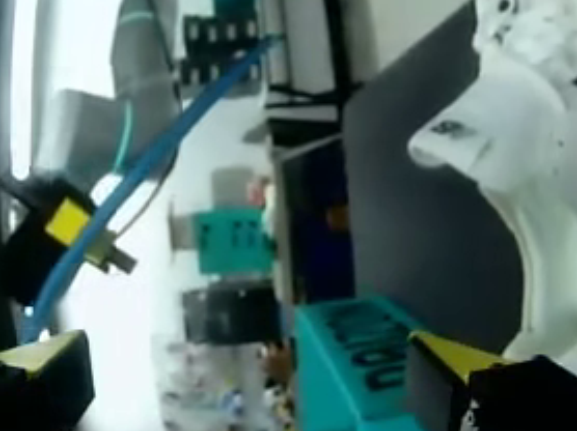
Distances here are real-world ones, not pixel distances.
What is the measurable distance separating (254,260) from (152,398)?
5.032 ft

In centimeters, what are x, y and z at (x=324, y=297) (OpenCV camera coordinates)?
(24.1, 53.8, 283.7)

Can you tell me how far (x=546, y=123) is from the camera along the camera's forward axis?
189mm

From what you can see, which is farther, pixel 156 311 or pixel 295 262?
pixel 156 311

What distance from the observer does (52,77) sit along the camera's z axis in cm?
291.7

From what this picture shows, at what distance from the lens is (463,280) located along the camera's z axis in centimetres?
48.3

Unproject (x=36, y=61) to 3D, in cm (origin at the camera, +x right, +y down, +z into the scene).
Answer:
(-197.5, -119.1, 287.9)

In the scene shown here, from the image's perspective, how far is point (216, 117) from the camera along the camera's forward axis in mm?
3117

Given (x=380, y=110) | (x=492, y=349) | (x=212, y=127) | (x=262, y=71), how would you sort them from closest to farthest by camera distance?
(x=492, y=349) < (x=380, y=110) < (x=262, y=71) < (x=212, y=127)

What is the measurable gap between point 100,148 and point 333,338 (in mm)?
395

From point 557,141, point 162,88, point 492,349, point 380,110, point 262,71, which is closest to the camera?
point 557,141

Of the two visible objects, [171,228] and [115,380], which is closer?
[171,228]

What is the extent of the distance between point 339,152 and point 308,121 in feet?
1.063

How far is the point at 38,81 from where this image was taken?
9.511 feet

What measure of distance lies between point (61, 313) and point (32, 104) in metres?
1.680

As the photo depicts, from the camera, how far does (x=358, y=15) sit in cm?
285.6

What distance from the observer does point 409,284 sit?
0.647 meters

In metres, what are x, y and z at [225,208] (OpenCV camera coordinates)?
(-0.419, -0.046, 2.892)

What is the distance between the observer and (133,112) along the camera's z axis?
19.88 inches

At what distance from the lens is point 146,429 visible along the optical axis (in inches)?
128.71

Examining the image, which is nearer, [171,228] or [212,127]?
[171,228]

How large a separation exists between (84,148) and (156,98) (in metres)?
0.118

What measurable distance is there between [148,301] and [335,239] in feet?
4.881
